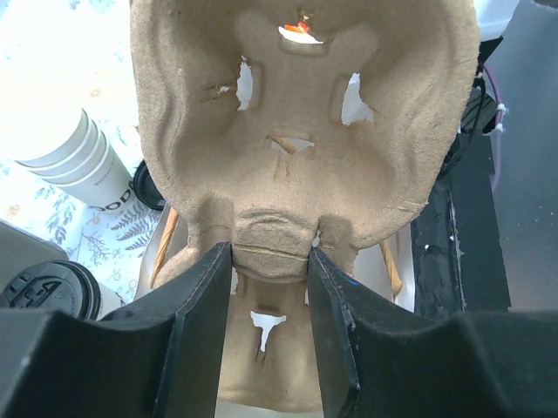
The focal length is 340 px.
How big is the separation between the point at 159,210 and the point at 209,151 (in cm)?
32.3

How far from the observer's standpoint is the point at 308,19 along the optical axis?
4.75 inches

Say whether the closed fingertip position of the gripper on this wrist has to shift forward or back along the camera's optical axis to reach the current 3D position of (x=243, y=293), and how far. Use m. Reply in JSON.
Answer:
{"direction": "forward", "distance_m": 0.020}

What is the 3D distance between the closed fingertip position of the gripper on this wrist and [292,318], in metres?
0.046

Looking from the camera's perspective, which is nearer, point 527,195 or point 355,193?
point 355,193

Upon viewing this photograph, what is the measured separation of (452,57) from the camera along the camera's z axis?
0.097 meters

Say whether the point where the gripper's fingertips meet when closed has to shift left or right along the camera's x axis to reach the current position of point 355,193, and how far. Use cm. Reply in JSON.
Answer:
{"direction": "right", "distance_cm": 3.5}

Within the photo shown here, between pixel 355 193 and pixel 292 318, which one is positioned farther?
pixel 292 318

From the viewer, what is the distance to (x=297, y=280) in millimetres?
147

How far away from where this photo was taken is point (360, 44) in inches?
4.96

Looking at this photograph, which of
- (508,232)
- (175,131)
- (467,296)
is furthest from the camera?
(508,232)

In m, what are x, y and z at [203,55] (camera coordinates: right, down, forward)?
(-0.024, -0.056, 0.121)

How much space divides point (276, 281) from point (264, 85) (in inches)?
3.30

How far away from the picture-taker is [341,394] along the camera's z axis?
0.250 feet

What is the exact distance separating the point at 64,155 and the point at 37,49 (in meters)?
0.415

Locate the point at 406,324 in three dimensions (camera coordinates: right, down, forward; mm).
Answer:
(27, 23, 69)

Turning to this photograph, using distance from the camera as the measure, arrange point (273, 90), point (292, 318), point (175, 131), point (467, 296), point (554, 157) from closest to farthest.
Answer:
1. point (175, 131)
2. point (273, 90)
3. point (292, 318)
4. point (467, 296)
5. point (554, 157)

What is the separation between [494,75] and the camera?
0.533 meters

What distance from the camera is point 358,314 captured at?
7.5cm

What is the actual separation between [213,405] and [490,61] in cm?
64.9

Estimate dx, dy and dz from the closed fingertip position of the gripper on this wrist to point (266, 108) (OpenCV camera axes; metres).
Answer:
(-0.001, -0.064, 0.001)

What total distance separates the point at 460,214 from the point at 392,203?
380mm

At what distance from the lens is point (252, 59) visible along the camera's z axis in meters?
0.139

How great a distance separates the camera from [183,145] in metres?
0.127

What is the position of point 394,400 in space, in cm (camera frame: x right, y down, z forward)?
(1.9, 3.0, 5.3)

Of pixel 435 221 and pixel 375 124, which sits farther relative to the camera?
pixel 435 221

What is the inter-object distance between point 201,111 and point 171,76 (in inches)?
0.70
